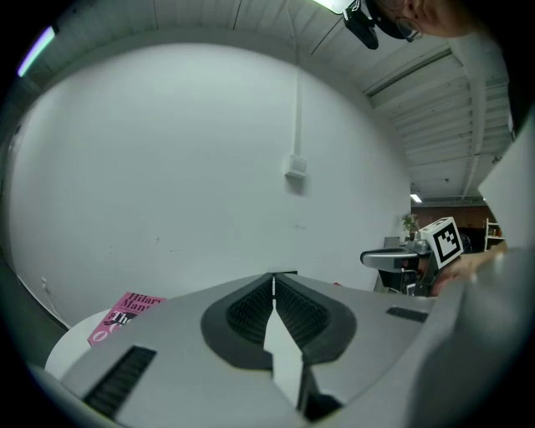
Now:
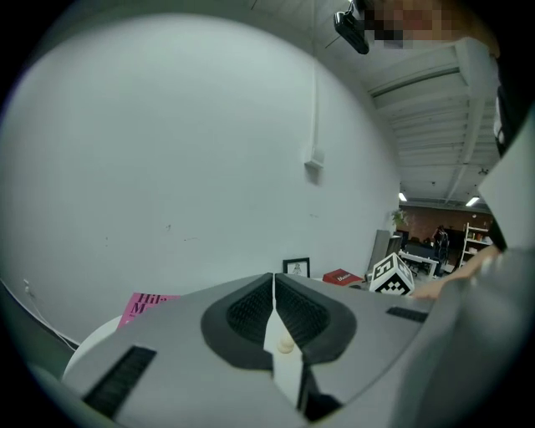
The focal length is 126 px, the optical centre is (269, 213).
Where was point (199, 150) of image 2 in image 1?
[181, 172]
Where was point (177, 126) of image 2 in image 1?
[164, 153]
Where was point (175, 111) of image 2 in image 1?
[162, 140]
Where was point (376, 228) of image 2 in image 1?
[384, 236]
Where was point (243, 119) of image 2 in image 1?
[220, 140]
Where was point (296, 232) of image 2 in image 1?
[279, 245]
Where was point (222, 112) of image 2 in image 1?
[201, 136]
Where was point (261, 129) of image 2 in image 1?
[237, 147]
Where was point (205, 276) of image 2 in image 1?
[189, 283]
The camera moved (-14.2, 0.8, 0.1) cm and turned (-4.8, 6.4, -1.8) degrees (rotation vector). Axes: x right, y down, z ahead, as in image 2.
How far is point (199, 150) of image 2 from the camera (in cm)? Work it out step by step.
Match in image 1: (181, 172)
Lens distortion: too large to triangulate
Estimated depth ≈ 35.7 cm
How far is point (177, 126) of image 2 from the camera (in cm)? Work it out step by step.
Match in image 1: (164, 153)
Lens distortion: too large to triangulate
Estimated depth ≈ 31.3 cm
